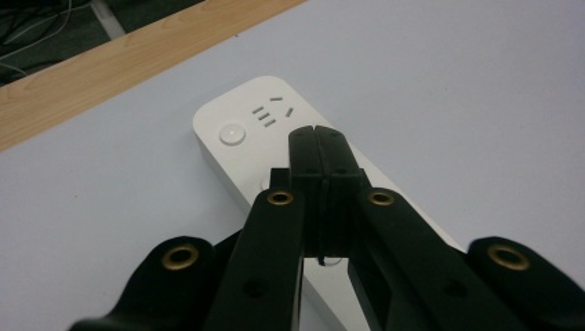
Give me the direct distance from the spot at pixel [393, 21] to the round button at [232, 133]. Answer in centimetres. Just the number.
20.4
Give me the direct distance from the spot at pixel [167, 88] to the spot at pixel [524, 31]. Answer in centimetres. Just the number.
32.0
Give me the direct distance from the spot at pixel [93, 25] to the spot at pixel [374, 181]. Answer in centimetres. Just the number.
163.7
